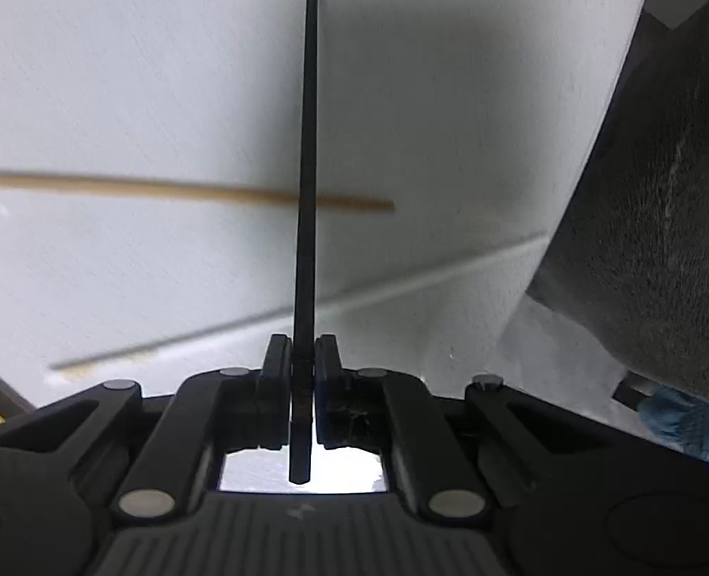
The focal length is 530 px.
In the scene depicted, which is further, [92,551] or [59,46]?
[59,46]

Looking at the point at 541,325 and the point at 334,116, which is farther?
the point at 541,325

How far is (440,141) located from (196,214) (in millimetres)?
115

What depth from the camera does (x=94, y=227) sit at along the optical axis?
0.772 ft

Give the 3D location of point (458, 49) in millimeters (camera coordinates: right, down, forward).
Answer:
(49, -106, 218)

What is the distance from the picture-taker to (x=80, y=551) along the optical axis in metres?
0.049

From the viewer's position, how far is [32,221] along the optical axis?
0.237m

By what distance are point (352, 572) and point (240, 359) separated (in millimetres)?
191

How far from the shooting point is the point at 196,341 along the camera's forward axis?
23.6 centimetres

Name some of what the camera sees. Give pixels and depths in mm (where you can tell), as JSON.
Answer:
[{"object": "black chopstick", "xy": [309, 136]}, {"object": "white chopstick", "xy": [375, 294], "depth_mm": 230}, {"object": "wooden chopstick", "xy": [164, 190], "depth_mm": 231}]

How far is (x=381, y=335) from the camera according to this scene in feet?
0.758

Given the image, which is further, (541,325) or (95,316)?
(541,325)

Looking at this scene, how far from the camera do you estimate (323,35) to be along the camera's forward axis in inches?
8.70

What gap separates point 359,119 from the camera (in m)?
0.224

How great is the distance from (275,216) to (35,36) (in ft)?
0.577

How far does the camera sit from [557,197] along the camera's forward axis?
0.727 ft

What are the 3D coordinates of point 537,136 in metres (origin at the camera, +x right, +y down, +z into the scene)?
(0.083, -0.065, 0.220)

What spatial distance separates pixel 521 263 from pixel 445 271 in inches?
1.35
